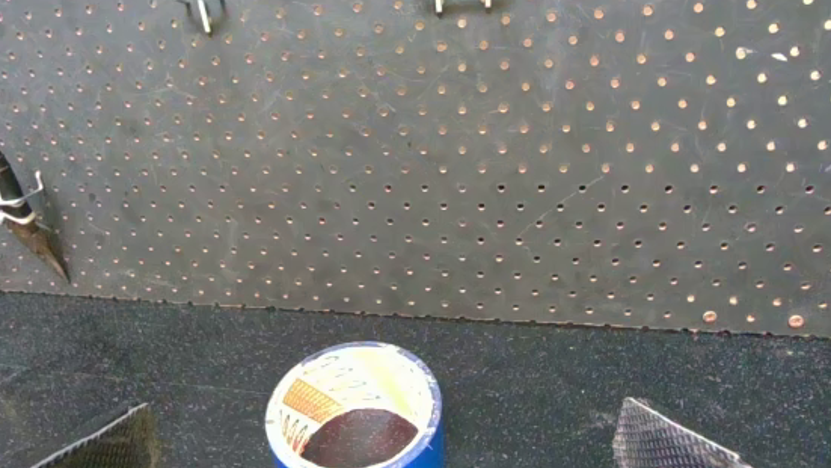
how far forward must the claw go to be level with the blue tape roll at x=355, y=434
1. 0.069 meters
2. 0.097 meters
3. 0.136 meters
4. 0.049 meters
3
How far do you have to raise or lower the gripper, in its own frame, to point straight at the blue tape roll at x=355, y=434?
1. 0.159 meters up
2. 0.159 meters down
2
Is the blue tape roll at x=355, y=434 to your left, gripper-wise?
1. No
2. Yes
2
